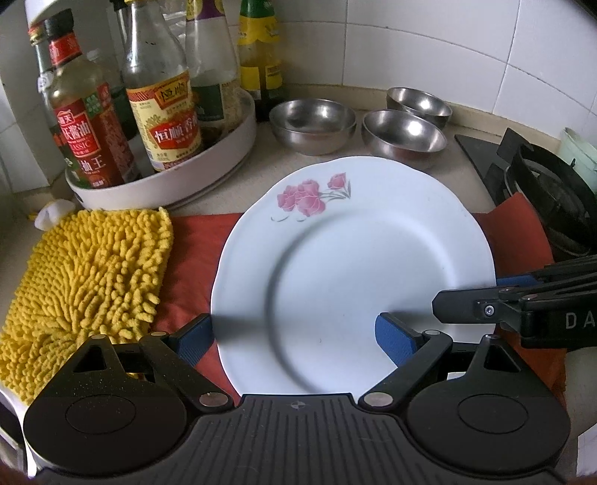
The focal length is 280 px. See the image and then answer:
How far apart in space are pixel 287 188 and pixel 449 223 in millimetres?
96

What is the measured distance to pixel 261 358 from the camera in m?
0.138

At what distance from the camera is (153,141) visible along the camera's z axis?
23.8cm

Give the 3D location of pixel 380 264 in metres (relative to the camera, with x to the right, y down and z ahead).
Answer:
(0.046, 0.008, 0.149)

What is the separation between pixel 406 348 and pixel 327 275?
6.1 cm

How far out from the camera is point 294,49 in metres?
0.392

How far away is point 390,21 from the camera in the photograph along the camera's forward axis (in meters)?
0.330

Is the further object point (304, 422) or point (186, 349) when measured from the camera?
point (186, 349)

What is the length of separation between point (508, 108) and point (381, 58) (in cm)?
30.2

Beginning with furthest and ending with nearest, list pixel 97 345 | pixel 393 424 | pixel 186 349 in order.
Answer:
pixel 186 349
pixel 97 345
pixel 393 424

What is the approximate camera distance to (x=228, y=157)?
0.311m

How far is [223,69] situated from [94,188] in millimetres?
198

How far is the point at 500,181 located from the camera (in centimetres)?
33.9

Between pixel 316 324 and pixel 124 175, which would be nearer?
pixel 316 324

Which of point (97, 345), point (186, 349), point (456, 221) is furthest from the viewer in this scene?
point (456, 221)

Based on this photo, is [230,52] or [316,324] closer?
[316,324]

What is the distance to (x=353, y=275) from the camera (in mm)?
149

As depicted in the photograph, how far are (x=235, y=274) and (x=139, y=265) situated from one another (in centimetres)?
15.5

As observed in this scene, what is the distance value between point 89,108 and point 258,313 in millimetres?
246

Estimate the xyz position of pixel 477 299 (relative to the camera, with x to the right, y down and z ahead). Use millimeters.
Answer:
(87, 24, 113)

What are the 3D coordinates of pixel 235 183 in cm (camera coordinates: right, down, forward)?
(-7.5, -8.1, 33.1)

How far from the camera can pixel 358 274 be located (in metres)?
0.149

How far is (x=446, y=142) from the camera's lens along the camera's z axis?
0.308 meters
